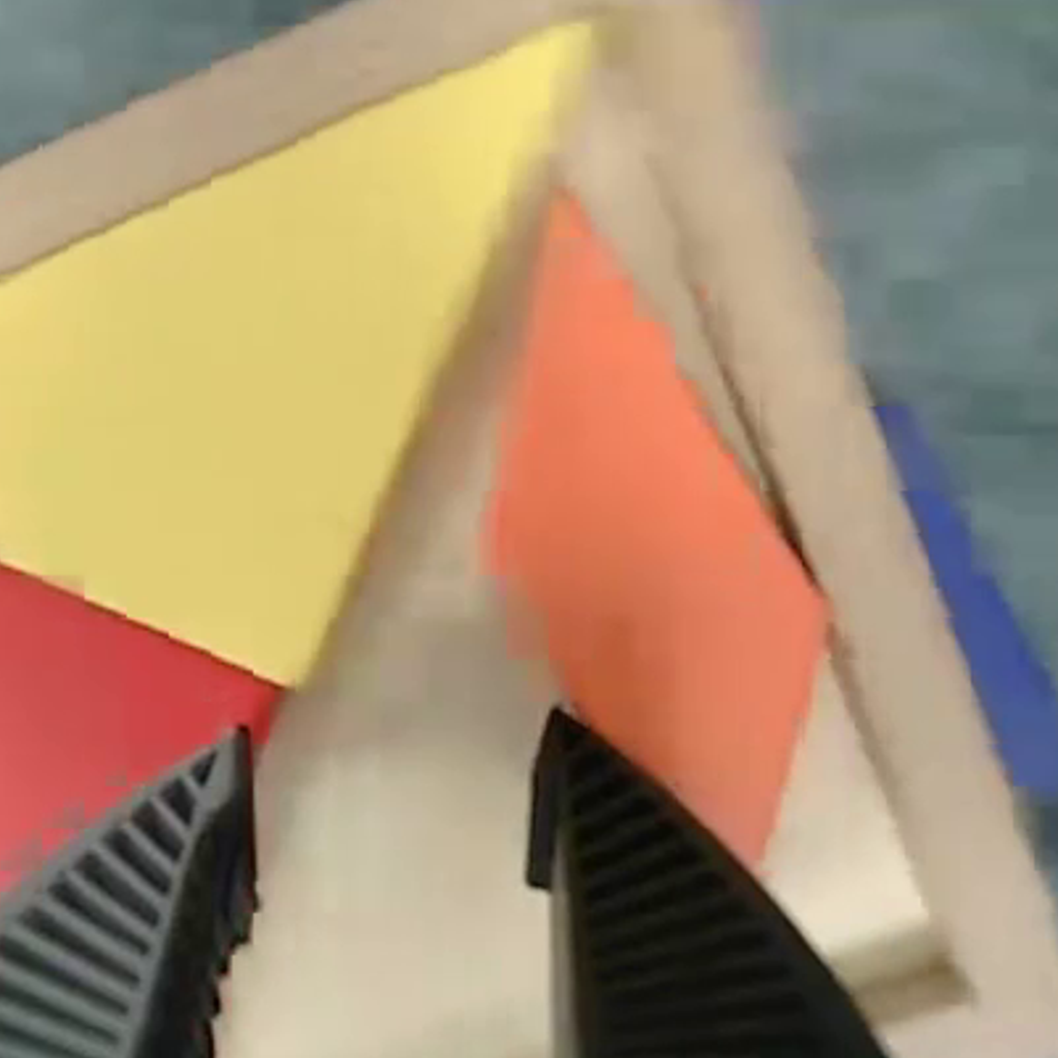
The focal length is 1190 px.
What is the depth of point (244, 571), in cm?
12.6
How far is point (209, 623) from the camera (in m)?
0.128
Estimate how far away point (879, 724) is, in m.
0.124
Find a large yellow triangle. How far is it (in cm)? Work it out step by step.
Pixel: (164, 418)
Edge pixels: (144, 215), (331, 620)
Span in pixels = √((331 - 144)² + (620 - 215)²) = 446 px
Physical span ≈ 4.5 cm
Depth = focal length · physical span / span in pixels = 1190 · 4.5 / 446 = 12.0 cm
